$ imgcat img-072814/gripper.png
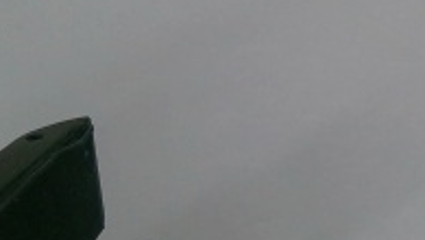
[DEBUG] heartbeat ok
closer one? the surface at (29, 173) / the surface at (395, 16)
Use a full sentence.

Between the surface at (29, 173) and the surface at (395, 16), the one more in the foreground is the surface at (29, 173).

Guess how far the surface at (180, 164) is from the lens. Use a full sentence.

The range from the camera to the surface at (180, 164) is 193 mm.

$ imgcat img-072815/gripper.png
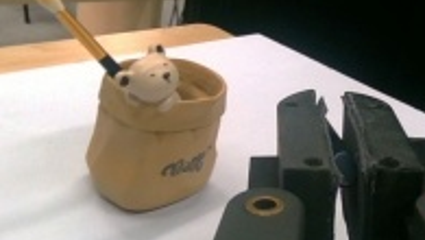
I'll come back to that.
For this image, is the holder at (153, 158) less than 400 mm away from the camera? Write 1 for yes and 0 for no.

1

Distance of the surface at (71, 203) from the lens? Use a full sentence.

In this image, the depth of the surface at (71, 203) is roughly 309 mm.

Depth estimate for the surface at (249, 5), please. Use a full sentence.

In this image, the depth of the surface at (249, 5) is roughly 1387 mm.

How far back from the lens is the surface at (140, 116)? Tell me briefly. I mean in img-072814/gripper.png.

The surface at (140, 116) is at a depth of 204 mm.

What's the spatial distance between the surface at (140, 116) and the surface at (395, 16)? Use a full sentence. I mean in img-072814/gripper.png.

Measured in 3D, the distance from the surface at (140, 116) to the surface at (395, 16) is 130 mm.

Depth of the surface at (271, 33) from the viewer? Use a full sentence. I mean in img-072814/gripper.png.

The camera sees the surface at (271, 33) at a depth of 221 mm.

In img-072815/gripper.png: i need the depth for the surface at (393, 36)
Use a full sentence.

Along the camera's viewing axis, the surface at (393, 36) is 1009 mm out.

